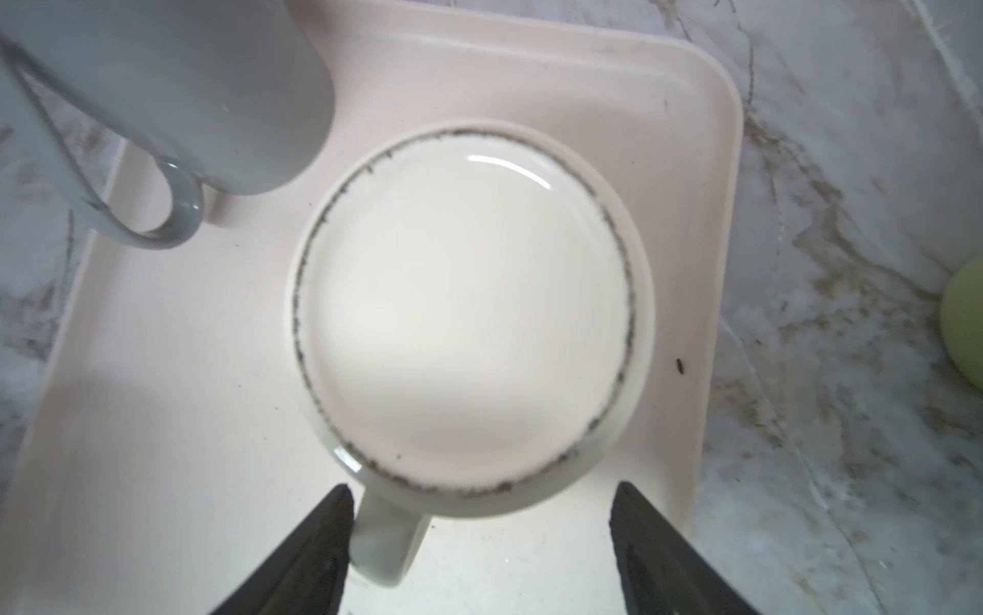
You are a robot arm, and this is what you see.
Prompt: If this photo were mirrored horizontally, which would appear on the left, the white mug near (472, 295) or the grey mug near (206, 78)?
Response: the white mug

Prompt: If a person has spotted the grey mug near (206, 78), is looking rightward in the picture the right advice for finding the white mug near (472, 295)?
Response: yes

